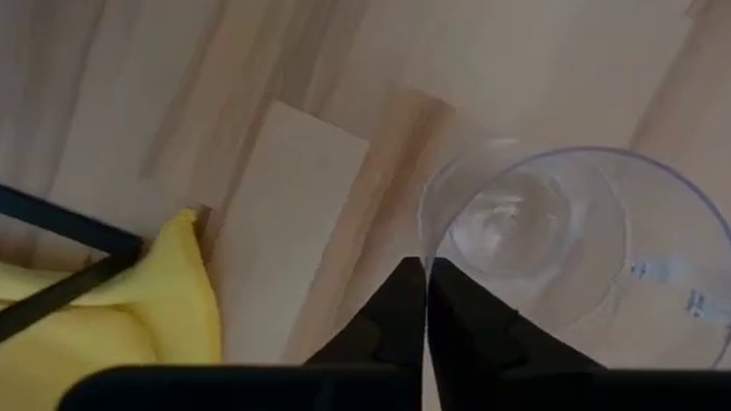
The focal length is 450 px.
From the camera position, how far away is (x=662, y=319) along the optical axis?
18.9cm

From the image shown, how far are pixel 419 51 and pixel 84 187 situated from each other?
0.497 ft

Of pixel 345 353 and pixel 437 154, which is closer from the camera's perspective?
pixel 345 353

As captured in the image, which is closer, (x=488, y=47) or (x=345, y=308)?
(x=488, y=47)

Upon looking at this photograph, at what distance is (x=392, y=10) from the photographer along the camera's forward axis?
0.558ft

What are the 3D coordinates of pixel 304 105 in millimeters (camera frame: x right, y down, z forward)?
(-24, -40, 180)

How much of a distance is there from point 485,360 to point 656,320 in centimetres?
17.3

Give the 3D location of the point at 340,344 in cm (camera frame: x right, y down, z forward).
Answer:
(-0.4, 2.0, 6.5)

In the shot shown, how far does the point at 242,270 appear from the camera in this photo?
198 millimetres

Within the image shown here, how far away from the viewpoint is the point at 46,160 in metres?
0.193

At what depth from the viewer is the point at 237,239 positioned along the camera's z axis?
0.639ft

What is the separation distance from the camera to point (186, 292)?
194 millimetres

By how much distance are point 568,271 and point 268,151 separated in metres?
0.137

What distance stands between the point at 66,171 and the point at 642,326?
259 millimetres

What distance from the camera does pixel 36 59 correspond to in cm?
18.4

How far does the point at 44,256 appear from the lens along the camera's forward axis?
201 millimetres

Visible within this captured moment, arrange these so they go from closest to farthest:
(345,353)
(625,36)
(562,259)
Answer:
(345,353), (625,36), (562,259)

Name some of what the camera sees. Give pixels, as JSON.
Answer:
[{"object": "small clear glass", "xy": [568, 235]}]
